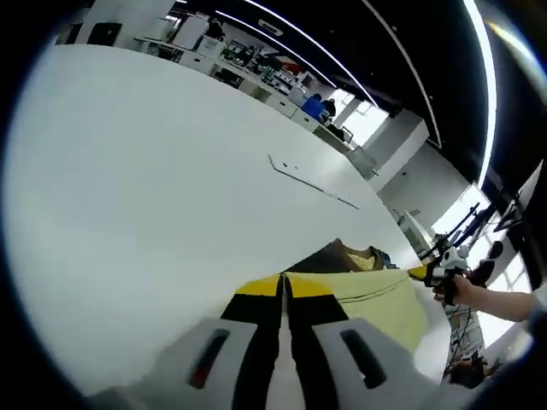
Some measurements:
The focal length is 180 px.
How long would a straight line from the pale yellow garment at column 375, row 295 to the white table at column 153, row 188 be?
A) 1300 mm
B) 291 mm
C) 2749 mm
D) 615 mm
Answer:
B
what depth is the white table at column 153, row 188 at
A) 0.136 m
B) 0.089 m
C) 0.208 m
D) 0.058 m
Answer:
A
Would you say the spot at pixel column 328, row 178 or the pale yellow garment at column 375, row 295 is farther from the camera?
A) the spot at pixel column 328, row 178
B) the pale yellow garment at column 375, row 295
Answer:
A
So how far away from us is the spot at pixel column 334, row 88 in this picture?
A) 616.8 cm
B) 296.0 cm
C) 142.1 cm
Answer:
A
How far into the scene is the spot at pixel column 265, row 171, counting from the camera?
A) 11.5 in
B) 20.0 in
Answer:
A
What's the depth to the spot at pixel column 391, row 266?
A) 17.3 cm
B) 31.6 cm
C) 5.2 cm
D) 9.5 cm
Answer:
B
